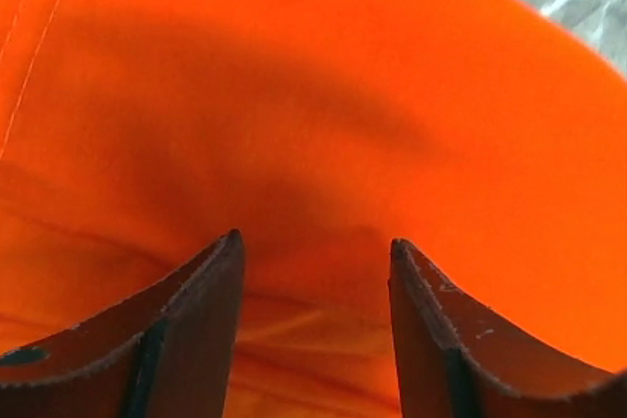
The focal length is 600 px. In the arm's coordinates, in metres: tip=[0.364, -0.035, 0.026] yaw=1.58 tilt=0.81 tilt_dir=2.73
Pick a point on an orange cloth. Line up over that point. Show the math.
Orange cloth: at (168, 45)
Where the gripper would land: (293, 234)
Gap right in the image ~ -0.033 m
Gap up in the image ~ 0.049 m
Image right, in the arm's axes = (cos(yaw), sin(yaw)) = (cos(1.58), sin(1.58)) = (-0.009, 1.000)
Image up, in the arm's axes = (-sin(yaw), cos(yaw)) = (-1.000, -0.009)
Move = gap right * image right + gap up * image up = -0.033 * (-0.009, 1.000) + 0.049 * (-1.000, -0.009) = (-0.049, -0.033) m
Target = tip + move = (0.364, -0.035) + (-0.049, -0.033) = (0.315, -0.068) m
Length of the move = sqrt((-0.049)**2 + (-0.033)**2) = 0.059 m
Lined up before the move (within 0.02 m)? 0.059 >= 0.02, so no
